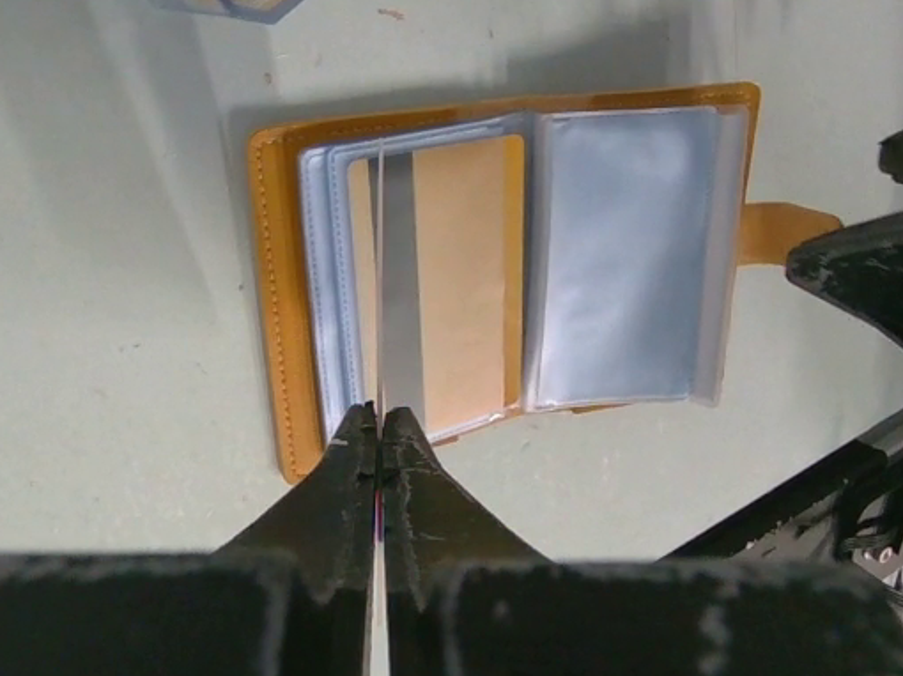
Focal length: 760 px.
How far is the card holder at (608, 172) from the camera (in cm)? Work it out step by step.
Real span ≈ 9.7 cm
Edge pixels: (528, 98), (567, 407)
Span in the image = √((567 − 528)² + (407 − 98)²) = 311 px
Distance = focal length × real span / span in the image = 760 × 9.7 / 311 = 23.7 cm
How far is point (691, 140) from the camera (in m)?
0.221
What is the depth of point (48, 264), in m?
0.175
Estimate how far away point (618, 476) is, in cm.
29.7
